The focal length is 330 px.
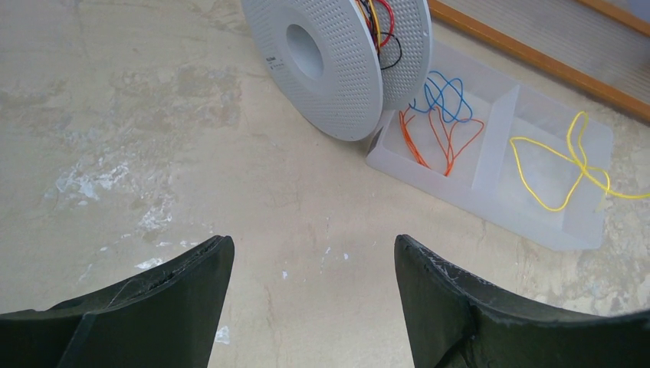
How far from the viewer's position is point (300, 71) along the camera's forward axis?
0.341 meters

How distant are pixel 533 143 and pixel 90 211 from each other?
1.841 ft

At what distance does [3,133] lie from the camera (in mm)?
334

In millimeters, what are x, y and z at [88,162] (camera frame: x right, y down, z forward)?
(-255, -26, 343)

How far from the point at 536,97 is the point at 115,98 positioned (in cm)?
51.7

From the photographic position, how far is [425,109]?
0.441 metres

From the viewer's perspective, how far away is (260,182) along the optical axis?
0.376 m

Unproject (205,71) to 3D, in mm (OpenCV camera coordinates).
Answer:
(-150, -139, 396)

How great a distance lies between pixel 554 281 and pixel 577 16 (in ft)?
1.473

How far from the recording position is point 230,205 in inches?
14.26

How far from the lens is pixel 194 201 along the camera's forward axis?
0.356m

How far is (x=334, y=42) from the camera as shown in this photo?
265mm

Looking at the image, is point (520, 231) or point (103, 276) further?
point (520, 231)

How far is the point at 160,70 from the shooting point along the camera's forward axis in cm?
38.5

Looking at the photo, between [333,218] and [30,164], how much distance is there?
318mm

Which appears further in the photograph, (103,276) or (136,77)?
(136,77)

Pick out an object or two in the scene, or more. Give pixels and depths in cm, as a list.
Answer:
- spool [337, 61]: 27.9 cm

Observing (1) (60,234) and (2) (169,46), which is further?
(2) (169,46)
